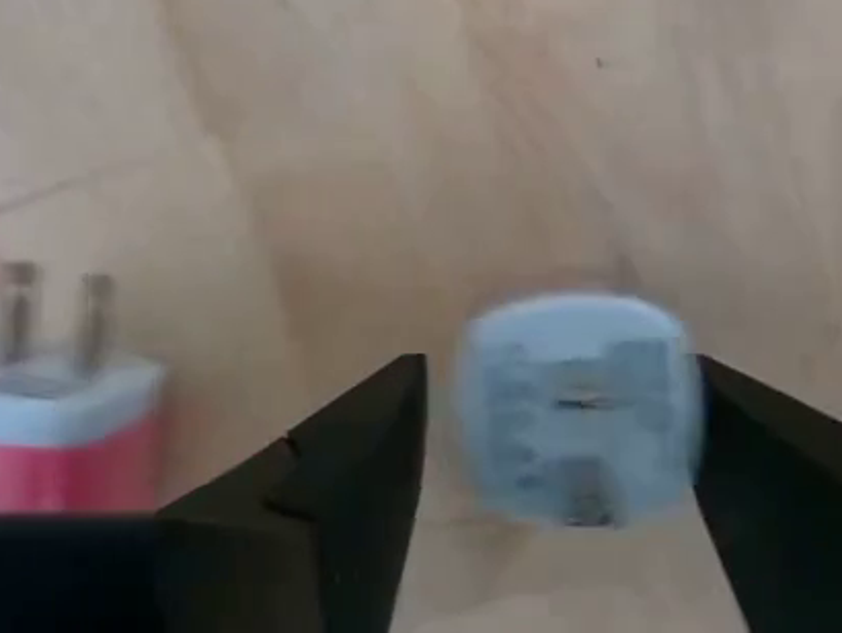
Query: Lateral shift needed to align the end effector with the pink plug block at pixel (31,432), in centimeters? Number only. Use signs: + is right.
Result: -7.5
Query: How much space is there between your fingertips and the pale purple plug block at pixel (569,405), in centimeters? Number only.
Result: 2.2
